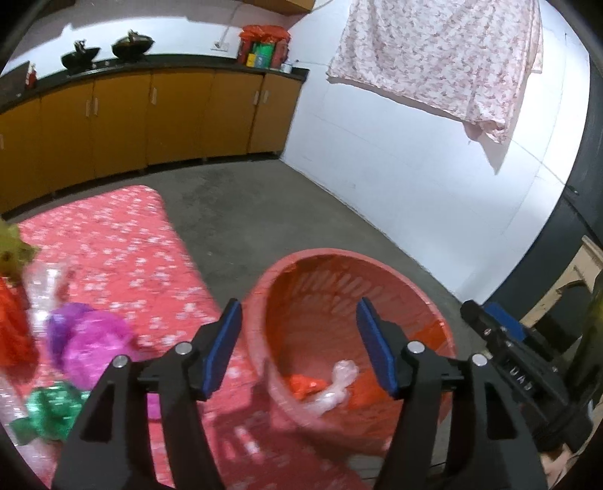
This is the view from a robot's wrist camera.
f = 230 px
Q: Which of the point at (x=118, y=318) and the point at (x=307, y=344) is at the front, depth-wise?
A: The point at (x=118, y=318).
Q: Which of the point at (x=377, y=408) and the point at (x=216, y=351) is at the front, depth-wise?
A: The point at (x=216, y=351).
Q: Calculate the distance from the point at (x=368, y=252) to the point at (x=216, y=351). Round it.
A: ~124 cm.
Q: Measure the straight-line distance from the point at (x=377, y=408) to the point at (x=409, y=179). Round it.
A: ~123 cm.
Q: Compute the depth of the point at (x=368, y=252) in camera coordinates. Round it.
A: ~125 cm.
Q: What's the camera's distance to the point at (x=176, y=182)? Round it.
A: ~129 cm.
Q: Along the viewing direction, how far away is the point at (x=409, y=179)? Round it.
A: ~120 cm.
